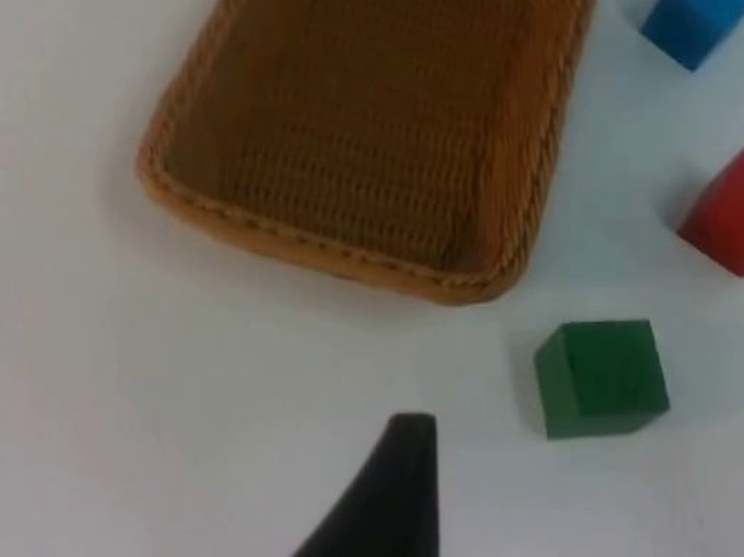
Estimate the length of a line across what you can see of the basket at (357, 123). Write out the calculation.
Real size ≈ 19.1 cm
Opposite edges: (208, 20), (562, 120)
Size in the image = sqrt((562 - 208)^2 + (120 - 20)^2) = 368 px
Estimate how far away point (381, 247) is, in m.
0.473
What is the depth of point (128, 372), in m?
0.423
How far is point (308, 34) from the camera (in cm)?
53.0
